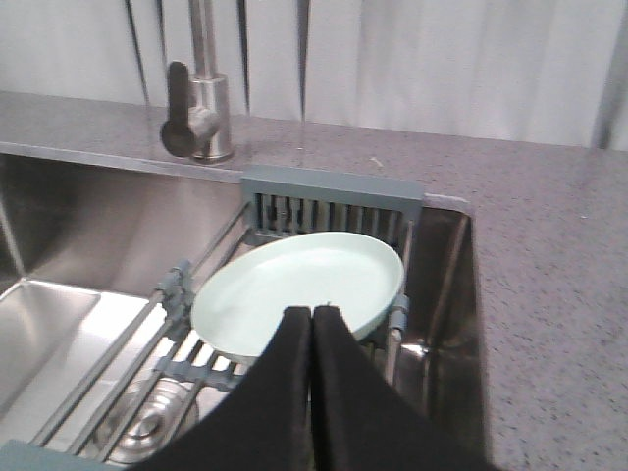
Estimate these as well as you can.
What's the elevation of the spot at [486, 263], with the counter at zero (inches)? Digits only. 0.0
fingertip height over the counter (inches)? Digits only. 5.5
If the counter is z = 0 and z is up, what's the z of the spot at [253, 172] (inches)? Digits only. 0.0
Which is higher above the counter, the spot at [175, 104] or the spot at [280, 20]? spot at [280, 20]
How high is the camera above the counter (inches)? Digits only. 8.9
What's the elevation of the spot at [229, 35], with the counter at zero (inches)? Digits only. 4.3
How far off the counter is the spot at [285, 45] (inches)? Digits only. 4.0
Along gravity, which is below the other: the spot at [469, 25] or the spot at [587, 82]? spot at [587, 82]
